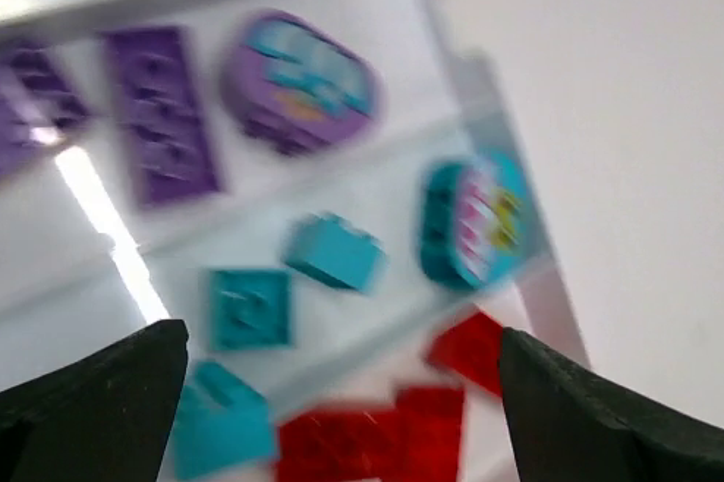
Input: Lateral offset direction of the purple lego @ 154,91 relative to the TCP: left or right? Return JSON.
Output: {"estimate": "left"}
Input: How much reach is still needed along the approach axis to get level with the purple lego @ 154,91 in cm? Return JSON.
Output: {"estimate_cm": 9.7}
